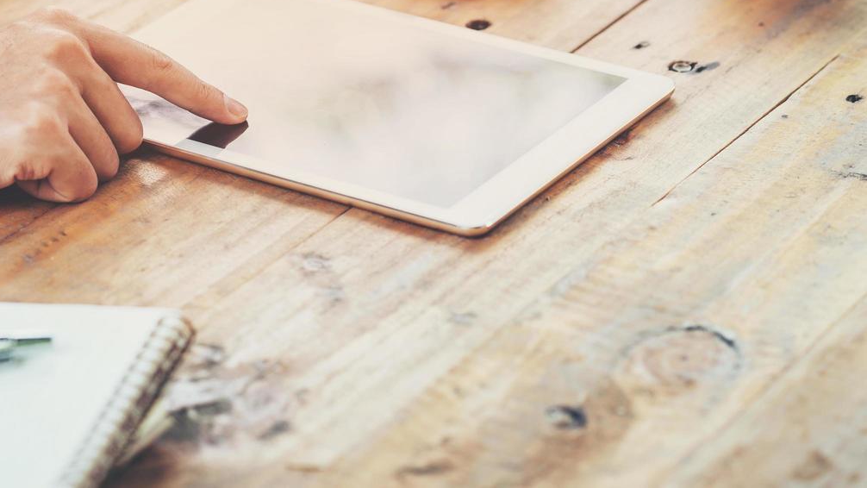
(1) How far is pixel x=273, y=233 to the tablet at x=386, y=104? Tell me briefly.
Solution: Best guess: 9.5 centimetres.
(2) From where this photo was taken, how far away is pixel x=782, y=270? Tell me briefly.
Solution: I'd say 76.2 centimetres.
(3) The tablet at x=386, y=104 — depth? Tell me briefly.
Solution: Roughly 87.4 centimetres from the viewpoint.
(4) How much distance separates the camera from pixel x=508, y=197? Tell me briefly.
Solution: About 80.8 centimetres.
